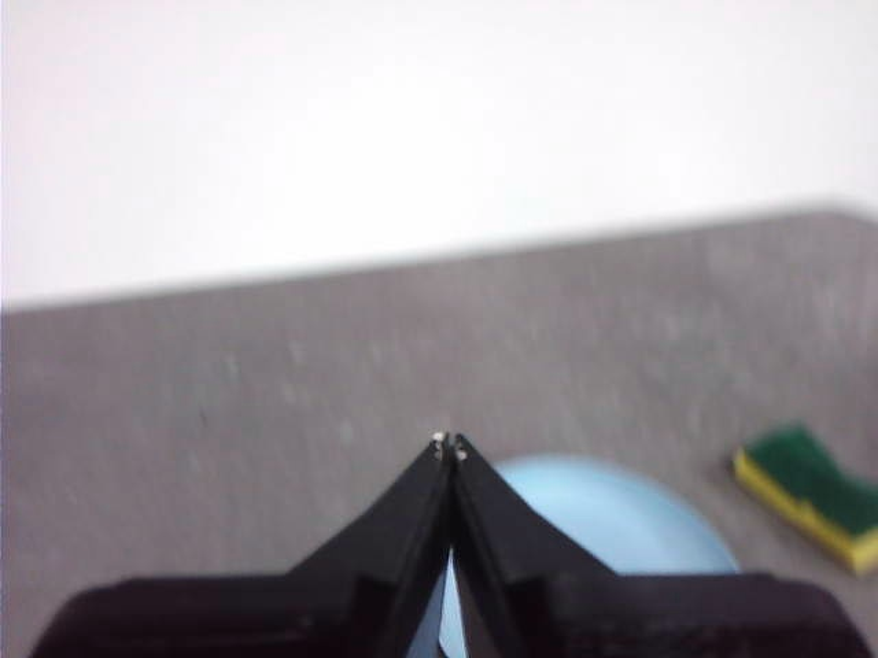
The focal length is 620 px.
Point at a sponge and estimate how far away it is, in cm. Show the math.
Location: (810, 495)
Opposite edges: (795, 524), (839, 468)
Apparent size = sqrt((839 - 795)^2 + (524 - 468)^2) = 71 px
Physical size: about 5.2 cm
Distance = focal length * physical size / apparent size = 620 * 5.2 / 71 = 45.4 cm
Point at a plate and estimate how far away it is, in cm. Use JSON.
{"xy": [602, 514], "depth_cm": 45.7}
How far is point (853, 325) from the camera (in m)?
0.730
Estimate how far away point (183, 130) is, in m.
0.683
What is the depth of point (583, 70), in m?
0.806
